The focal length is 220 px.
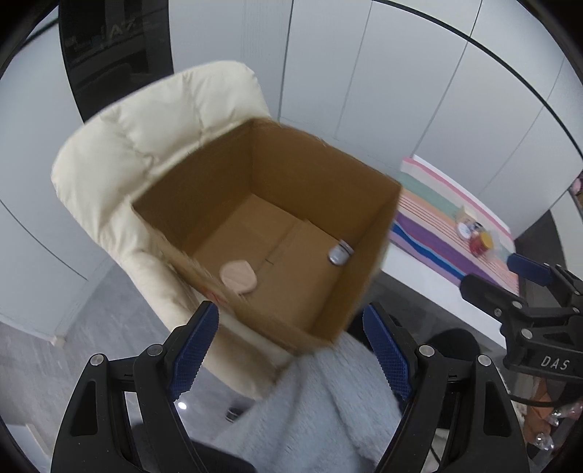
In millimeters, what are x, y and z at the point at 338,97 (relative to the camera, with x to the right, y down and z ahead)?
(274, -842, 1037)

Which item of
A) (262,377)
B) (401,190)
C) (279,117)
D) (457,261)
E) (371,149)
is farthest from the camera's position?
(279,117)

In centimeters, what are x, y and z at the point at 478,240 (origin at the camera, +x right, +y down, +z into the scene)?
(53.0, -1.8, 46.2)

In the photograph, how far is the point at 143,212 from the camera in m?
0.260

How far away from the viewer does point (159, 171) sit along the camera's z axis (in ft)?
1.278

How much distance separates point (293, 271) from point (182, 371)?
1.260 feet

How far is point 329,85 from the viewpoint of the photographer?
99.9 centimetres

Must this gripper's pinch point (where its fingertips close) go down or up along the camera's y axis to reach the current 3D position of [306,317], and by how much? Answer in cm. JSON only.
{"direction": "down", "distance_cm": 9.9}

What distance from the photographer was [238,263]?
422mm

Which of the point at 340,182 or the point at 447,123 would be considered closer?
the point at 340,182

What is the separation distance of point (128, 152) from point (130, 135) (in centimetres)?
3.4

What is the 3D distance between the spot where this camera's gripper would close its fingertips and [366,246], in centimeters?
26.4

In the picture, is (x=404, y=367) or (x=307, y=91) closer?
(x=404, y=367)

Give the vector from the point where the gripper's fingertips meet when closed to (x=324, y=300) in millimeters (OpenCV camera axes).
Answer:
(68, 71, 300)

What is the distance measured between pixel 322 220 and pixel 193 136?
346mm

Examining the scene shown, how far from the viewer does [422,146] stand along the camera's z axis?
0.967 m

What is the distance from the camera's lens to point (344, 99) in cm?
102.2

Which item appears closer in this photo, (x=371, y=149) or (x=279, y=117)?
(x=371, y=149)

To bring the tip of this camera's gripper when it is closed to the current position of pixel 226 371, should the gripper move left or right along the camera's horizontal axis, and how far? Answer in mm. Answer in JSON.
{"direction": "left", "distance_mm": 82}

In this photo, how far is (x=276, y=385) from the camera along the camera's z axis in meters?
0.281

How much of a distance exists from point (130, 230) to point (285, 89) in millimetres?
1306

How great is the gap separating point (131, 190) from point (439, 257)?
697 millimetres

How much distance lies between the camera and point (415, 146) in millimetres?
993

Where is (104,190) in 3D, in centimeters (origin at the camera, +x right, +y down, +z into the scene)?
(-31.2, -9.4, 27.2)

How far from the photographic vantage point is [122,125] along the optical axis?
0.280m

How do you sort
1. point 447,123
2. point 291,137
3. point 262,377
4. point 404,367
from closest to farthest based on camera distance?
point 404,367 < point 262,377 < point 291,137 < point 447,123

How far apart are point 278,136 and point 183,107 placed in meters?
0.224
